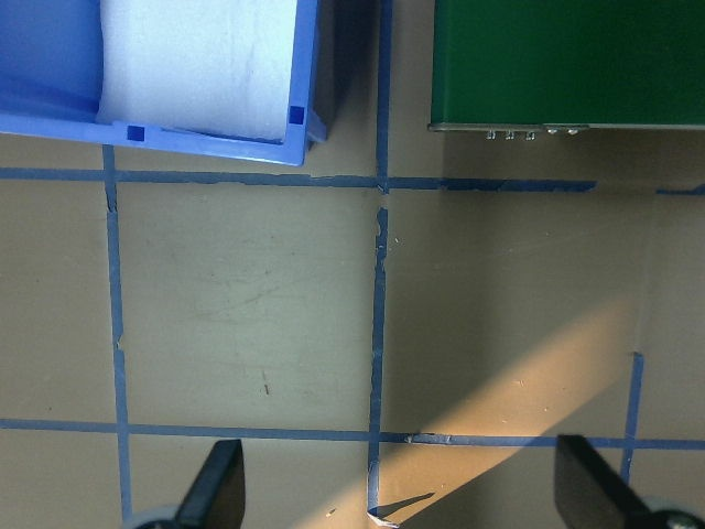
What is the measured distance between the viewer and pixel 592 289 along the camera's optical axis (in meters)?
0.460

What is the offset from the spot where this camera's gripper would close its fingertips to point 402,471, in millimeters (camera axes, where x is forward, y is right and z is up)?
(332, 33, -140)

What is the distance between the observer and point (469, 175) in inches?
17.53

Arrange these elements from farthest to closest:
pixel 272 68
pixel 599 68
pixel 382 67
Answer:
pixel 382 67 > pixel 272 68 > pixel 599 68

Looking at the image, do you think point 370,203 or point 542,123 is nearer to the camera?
point 542,123

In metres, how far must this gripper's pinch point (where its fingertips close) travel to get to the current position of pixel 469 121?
0.272

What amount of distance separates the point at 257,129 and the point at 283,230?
0.092 m

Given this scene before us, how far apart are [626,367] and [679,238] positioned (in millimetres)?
125

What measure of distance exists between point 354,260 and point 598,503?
1.154 ft

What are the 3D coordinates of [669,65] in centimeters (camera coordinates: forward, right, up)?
(35.7, 22.0, 14.1)

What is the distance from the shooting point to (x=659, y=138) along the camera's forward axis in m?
0.437

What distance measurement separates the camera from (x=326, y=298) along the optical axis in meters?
0.466

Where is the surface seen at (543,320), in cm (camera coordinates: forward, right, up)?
(46.6, 17.2, -4.9)

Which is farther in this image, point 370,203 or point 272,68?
point 370,203

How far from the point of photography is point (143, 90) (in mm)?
408

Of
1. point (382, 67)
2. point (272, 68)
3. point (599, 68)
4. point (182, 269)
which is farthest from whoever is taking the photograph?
point (182, 269)

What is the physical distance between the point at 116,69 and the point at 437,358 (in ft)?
1.202

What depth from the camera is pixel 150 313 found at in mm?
471

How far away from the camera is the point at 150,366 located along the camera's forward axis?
1.573ft

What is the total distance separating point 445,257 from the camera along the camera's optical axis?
0.457 metres

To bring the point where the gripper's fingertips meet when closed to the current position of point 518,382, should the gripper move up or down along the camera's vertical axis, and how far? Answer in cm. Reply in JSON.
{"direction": "down", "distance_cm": 5.1}

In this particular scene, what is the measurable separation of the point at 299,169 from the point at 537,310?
0.816 feet

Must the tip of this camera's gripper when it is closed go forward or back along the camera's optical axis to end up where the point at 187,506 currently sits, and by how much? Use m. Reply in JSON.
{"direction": "back", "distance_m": 0.048}

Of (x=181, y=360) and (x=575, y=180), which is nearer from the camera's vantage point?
(x=575, y=180)

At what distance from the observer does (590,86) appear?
361 mm

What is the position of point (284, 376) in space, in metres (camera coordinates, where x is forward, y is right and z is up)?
(0.479, -0.066, -0.103)

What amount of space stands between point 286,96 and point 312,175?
71 mm
